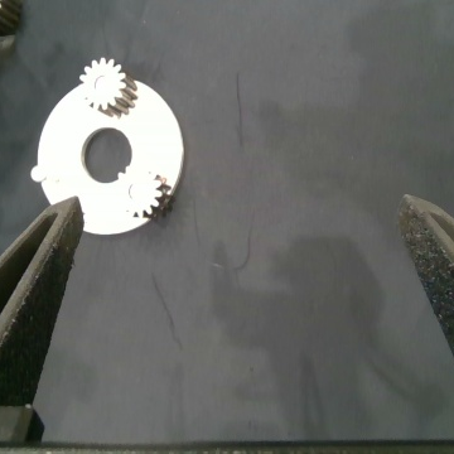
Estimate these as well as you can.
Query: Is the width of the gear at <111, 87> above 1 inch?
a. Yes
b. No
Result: a
